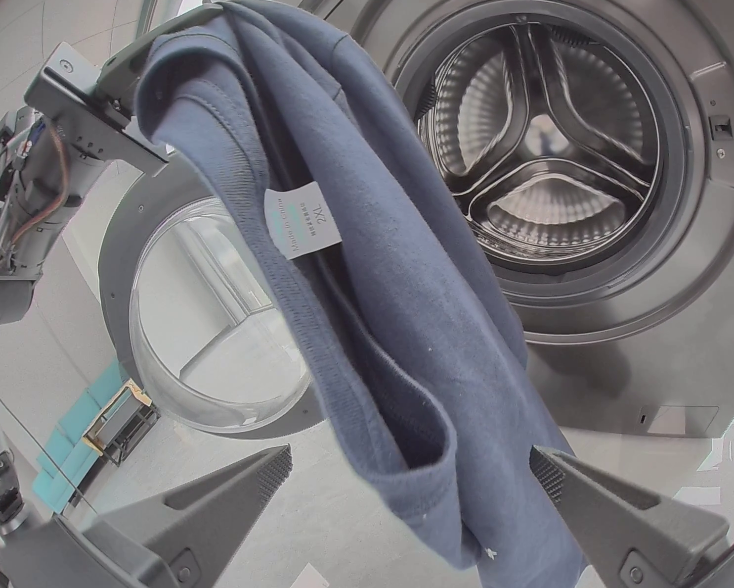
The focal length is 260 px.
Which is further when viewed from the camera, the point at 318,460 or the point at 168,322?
the point at 318,460

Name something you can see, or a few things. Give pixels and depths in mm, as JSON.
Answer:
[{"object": "drum", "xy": [542, 147], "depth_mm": 373}]

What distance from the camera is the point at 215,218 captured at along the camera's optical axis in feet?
0.97

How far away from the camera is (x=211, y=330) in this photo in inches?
12.87

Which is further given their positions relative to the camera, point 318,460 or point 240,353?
point 318,460

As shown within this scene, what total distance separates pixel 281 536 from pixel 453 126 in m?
1.02

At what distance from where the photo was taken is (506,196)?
19.14 inches

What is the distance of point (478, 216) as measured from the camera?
1.847 ft

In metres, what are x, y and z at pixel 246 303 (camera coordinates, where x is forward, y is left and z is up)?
(0.324, 0.156, -0.010)

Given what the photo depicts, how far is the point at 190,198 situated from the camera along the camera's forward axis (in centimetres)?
28.6

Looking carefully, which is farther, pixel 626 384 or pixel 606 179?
pixel 606 179

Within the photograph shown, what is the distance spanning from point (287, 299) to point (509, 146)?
0.54 meters

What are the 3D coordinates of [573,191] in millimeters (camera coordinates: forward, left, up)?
(382, -386, 210)

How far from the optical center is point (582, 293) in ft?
0.74

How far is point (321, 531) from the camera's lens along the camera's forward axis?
42.9 centimetres

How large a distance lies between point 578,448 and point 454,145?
66.1cm

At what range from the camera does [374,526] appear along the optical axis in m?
0.39

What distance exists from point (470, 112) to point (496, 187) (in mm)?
167
